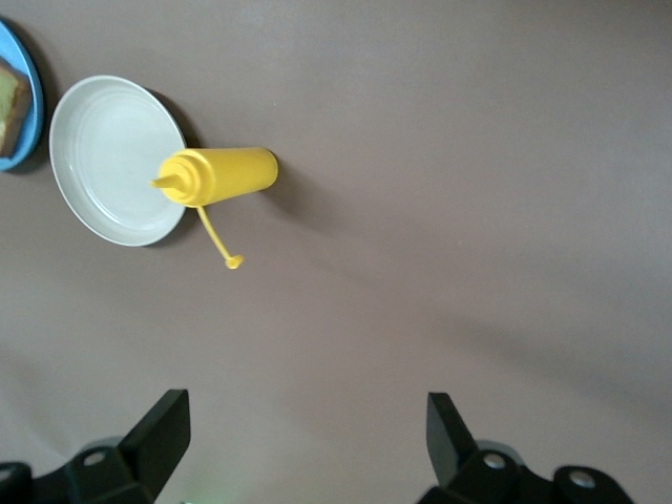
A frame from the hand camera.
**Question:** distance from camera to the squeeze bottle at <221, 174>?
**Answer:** approx. 34.0 centimeters

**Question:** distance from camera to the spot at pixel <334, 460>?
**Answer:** approx. 54.4 centimeters

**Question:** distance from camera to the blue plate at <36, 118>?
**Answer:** approx. 50.1 centimeters

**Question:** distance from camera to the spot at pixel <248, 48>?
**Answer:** approx. 42.3 centimeters

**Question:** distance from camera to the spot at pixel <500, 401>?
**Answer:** approx. 45.3 centimeters

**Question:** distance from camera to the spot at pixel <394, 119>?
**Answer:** approx. 40.0 centimeters

